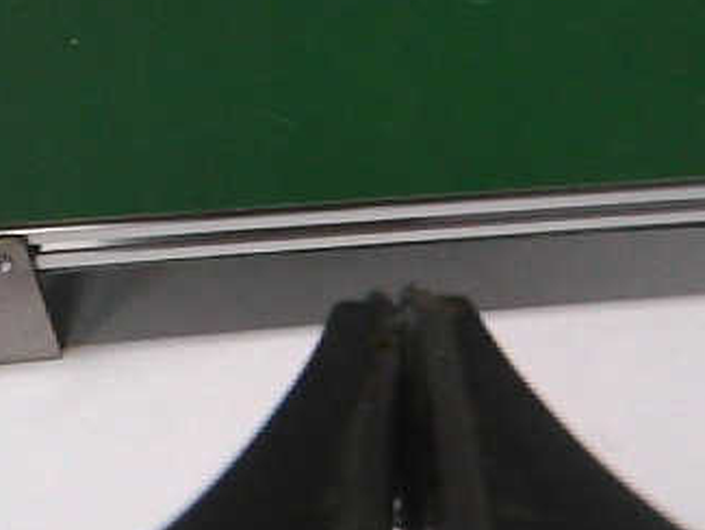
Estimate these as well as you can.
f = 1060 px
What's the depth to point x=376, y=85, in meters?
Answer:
About 0.326m.
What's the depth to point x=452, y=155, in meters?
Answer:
About 0.313m.
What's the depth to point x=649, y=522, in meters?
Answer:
About 0.075m.
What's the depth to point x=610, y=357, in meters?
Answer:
About 0.360m.
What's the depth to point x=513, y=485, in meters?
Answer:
About 0.079m.
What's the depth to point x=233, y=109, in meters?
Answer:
About 0.319m.
